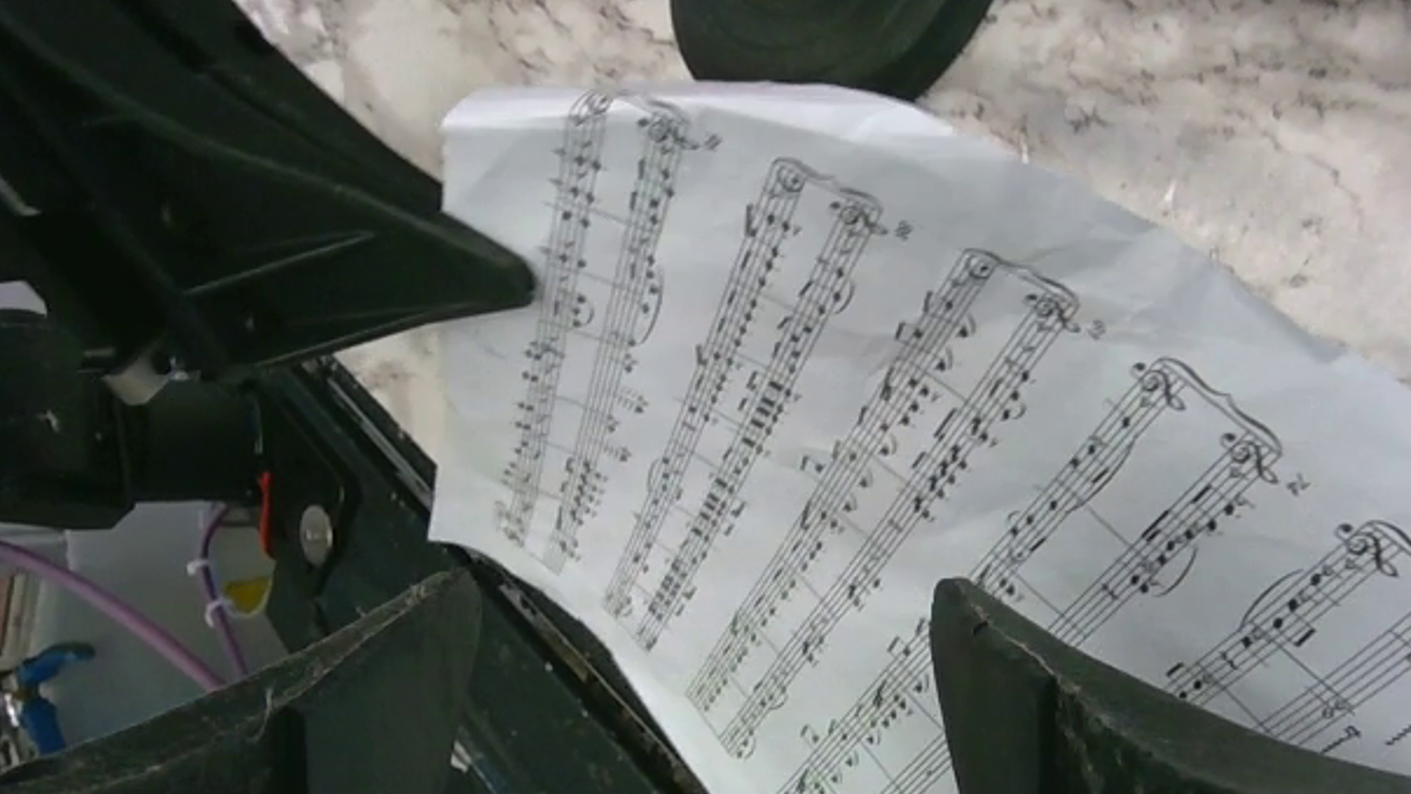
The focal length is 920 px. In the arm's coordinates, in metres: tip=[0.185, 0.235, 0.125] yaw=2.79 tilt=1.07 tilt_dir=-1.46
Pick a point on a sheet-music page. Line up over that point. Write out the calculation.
Sheet-music page: pixel (845, 357)
Spot straight below the gripper: (974, 565)
Gap right in the picture ≈ -0.017 m
Gap up in the picture ≈ 0.050 m
Picture right, in the arm's axes = (cos(yaw), sin(yaw)) = (cos(2.79), sin(2.79)) = (-0.939, 0.344)
Picture up, in the arm's axes = (-sin(yaw), cos(yaw)) = (-0.344, -0.939)
Move = gap right · picture right + gap up · picture up = -0.017 · (-0.939, 0.344) + 0.050 · (-0.344, -0.939) = (-0.001, -0.053) m
Target = tip + move = (0.185, 0.235) + (-0.001, -0.053) = (0.184, 0.182) m
Distance to move = √((-0.001)² + (-0.053)²) = 0.053 m
Lined up to begin with (within 0.02 m)? 0.053 ≥ 0.02, so no
